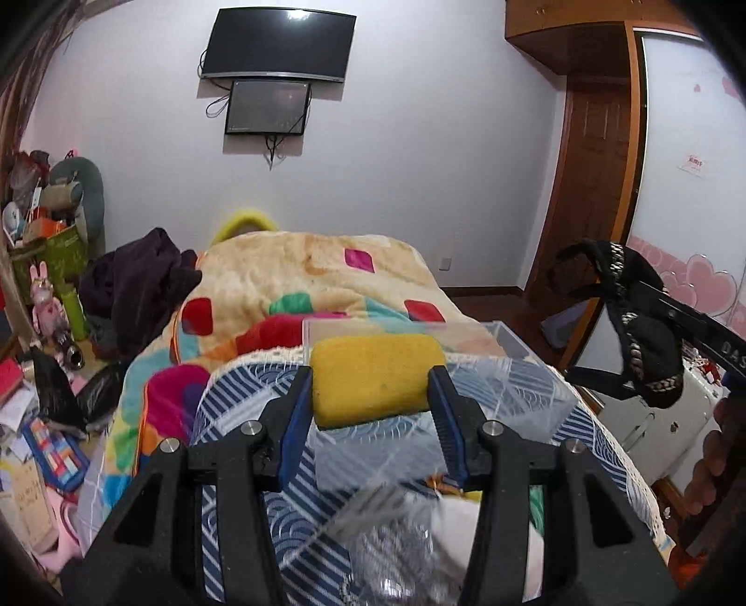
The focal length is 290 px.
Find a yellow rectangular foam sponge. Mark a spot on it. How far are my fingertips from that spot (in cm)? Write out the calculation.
Where the fingertips would meet: pixel (373, 376), depth: about 13.1 cm
Yellow rectangular foam sponge: pixel (376, 376), depth: about 11.8 cm
Forward = object depth - fingertip depth = 11.8 - 13.1 = -1.3 cm
Right of the fingertips: about 0.1 cm
Down from the fingertips: about -0.3 cm
Straight-line distance = sqrt(forward^2 + right^2 + down^2) = sqrt((-1.3)^2 + 0.1^2 + (-0.3)^2) = 1.3 cm
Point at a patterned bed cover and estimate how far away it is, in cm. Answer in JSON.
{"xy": [243, 396], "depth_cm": 26.7}
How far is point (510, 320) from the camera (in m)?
1.899
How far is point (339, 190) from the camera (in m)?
1.459
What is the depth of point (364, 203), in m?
1.541
